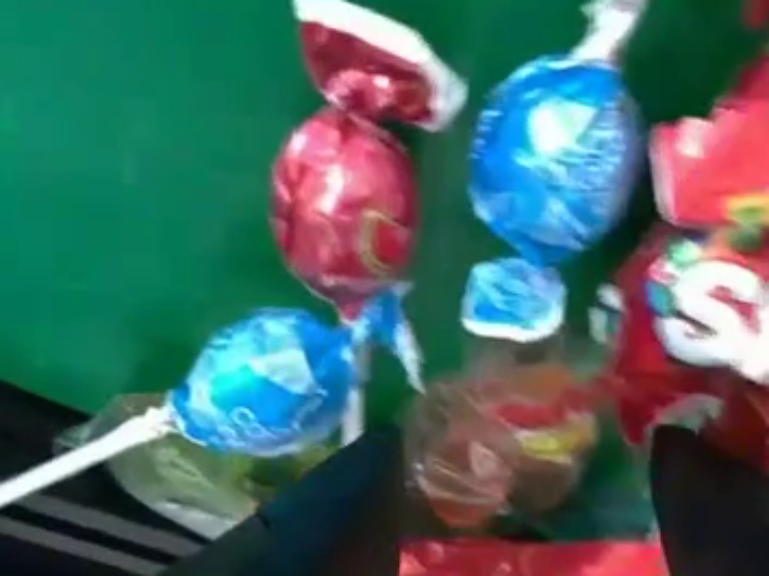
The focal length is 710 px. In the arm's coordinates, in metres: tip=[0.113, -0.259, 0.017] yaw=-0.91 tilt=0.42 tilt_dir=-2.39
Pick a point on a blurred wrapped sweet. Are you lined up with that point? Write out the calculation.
Blurred wrapped sweet: pixel (496, 440)
Going straight down, the gripper lands at: (535, 434)
Gap right in the picture ≈ -0.006 m
Gap up in the picture ≈ -0.001 m
Picture right, in the arm's axes = (cos(yaw), sin(yaw)) = (cos(-0.91), sin(-0.91)) = (0.614, -0.790)
Picture up, in the arm's axes = (-sin(yaw), cos(yaw)) = (0.790, 0.614)
Move = gap right × picture right + gap up × picture up = -0.006 × (0.614, -0.790) + (-0.001) × (0.790, 0.614) = (-0.004, 0.004) m
Target = tip + move = (0.113, -0.259) + (-0.004, 0.004) = (0.109, -0.255) m
Length of the move = √((-0.004)² + 0.004²) = 0.006 m
Lined up (within 0.02 m)? 0.006 < 0.02, so yes
